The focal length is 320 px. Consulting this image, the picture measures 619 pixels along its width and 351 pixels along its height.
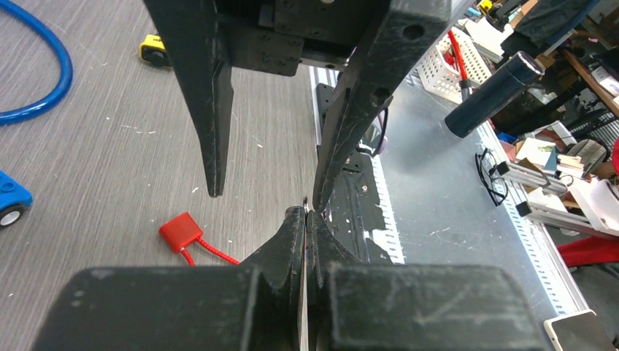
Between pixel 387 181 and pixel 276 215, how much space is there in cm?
23.0

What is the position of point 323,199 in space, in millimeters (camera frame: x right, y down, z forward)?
(8, 13, 177)

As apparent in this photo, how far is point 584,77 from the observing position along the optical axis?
7.621ft

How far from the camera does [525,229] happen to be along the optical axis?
2.210 ft

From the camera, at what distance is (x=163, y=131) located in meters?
0.406

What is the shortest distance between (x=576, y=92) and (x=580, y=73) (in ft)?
1.079

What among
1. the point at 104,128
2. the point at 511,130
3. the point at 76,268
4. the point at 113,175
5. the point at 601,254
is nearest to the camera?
the point at 76,268

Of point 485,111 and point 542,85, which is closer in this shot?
point 485,111

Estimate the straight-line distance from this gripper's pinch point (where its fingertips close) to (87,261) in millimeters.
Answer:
257

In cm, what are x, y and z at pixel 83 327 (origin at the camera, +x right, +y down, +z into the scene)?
(-2.2, 1.5, 3.0)

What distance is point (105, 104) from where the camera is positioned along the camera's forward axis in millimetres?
391

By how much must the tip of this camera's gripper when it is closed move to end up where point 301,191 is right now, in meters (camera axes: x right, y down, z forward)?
(-0.008, 0.004, 0.308)

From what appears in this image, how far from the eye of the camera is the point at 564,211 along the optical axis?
0.758m

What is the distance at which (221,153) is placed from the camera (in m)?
0.163

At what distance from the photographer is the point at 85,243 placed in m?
0.299

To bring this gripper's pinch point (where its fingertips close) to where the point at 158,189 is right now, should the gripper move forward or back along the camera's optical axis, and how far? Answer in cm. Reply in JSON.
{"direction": "forward", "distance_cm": 21.2}

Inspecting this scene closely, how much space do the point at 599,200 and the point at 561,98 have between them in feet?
8.139

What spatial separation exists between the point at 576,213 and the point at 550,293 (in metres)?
0.395

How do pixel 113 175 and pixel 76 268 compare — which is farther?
pixel 113 175

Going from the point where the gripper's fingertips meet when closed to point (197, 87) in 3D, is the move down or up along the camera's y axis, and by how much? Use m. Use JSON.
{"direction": "up", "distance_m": 0.056}

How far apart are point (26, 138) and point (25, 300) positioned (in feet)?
0.557

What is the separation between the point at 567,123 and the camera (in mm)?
3092

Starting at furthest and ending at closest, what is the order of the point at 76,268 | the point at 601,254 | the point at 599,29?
1. the point at 599,29
2. the point at 601,254
3. the point at 76,268

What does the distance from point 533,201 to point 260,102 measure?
0.670 metres

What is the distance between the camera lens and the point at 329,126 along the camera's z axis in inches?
6.74

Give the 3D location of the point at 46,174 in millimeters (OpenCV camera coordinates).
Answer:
(-267, -2, 316)

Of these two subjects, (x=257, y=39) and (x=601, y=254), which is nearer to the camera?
(x=257, y=39)
